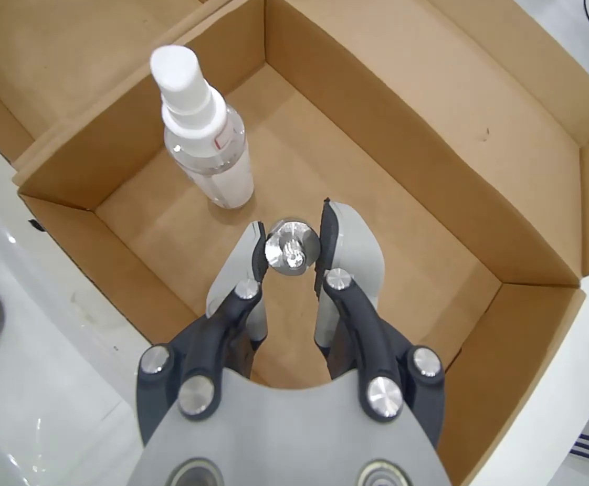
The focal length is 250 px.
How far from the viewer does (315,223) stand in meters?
0.214

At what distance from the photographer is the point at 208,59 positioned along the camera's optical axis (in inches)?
6.75

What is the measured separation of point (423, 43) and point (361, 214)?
0.163m

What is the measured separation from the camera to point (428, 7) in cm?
23.3

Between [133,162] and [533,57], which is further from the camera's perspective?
[533,57]

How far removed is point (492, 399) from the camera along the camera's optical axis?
0.166 m

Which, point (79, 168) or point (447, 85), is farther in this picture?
point (447, 85)

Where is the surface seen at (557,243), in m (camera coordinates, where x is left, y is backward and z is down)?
(-0.191, -0.165, 0.002)

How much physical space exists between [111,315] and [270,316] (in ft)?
0.407

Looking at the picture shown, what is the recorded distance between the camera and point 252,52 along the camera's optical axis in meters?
0.198

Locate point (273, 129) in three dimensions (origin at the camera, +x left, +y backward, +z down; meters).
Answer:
(0.020, -0.217, -0.101)

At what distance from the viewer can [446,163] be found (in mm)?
173

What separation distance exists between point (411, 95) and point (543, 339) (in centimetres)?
19.4

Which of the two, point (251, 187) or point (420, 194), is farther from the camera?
point (420, 194)

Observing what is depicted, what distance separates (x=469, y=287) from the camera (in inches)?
8.76

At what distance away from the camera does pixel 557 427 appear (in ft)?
0.741

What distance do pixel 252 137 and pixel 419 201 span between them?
6.36 inches

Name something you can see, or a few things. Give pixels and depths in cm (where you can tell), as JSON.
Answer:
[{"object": "cardboard box", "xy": [395, 114], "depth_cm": 17.1}, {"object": "upright clear spray bottle", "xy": [210, 149]}]
